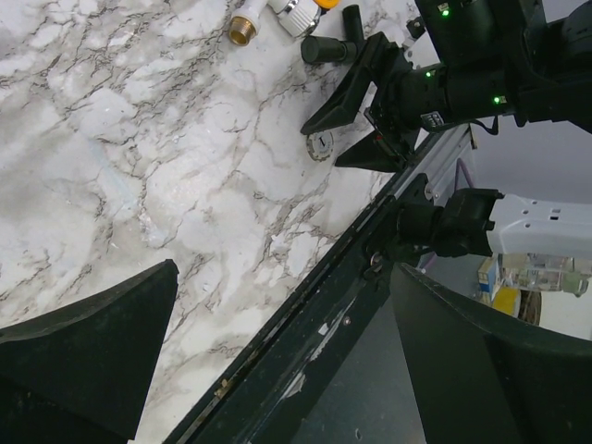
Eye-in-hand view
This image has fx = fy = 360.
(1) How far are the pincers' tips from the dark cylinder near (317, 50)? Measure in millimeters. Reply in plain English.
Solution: 316mm away.
